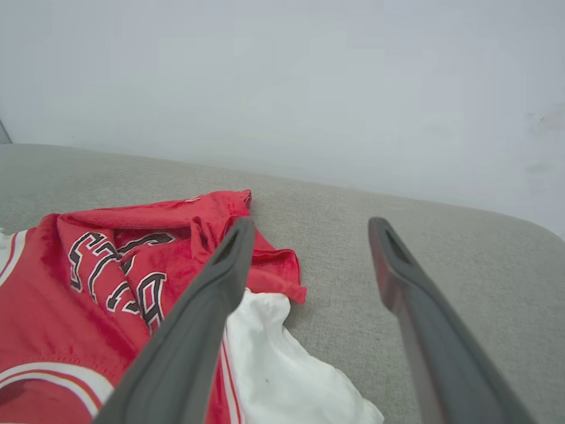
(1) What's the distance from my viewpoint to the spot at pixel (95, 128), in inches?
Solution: roughly 30.9 inches
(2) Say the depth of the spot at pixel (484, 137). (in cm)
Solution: roughly 50.1 centimetres
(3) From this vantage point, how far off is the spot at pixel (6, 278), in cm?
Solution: roughly 28.8 centimetres
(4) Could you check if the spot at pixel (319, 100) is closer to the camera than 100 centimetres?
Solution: yes
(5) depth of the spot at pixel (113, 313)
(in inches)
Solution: roughly 9.4 inches
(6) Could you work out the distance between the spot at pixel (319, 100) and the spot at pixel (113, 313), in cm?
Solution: roughly 49.0 centimetres
